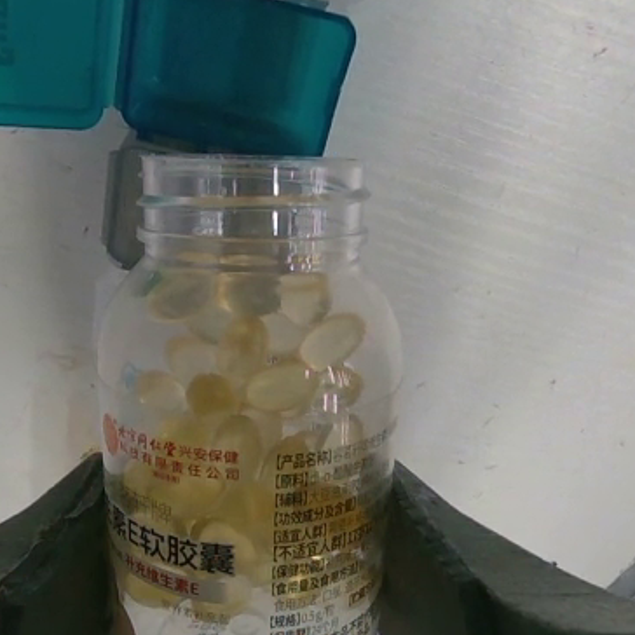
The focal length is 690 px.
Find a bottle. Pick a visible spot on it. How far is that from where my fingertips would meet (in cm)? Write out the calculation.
Where the fingertips would meet: at (250, 465), depth ≈ 14.9 cm
Bottle: at (252, 341), depth ≈ 9.3 cm
Ahead = object depth − fingertip depth = 9.3 − 14.9 = -5.6 cm
Right of the fingertips ≈ 0.0 cm
Down from the fingertips ≈ -2.4 cm
Straight-line distance = √(ahead² + right² + down²) = √((-5.6)² + 0.0² + (-2.4)²) = 6.1 cm
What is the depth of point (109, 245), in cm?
14.1
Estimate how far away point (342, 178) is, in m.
0.096
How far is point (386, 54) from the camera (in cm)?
13.5
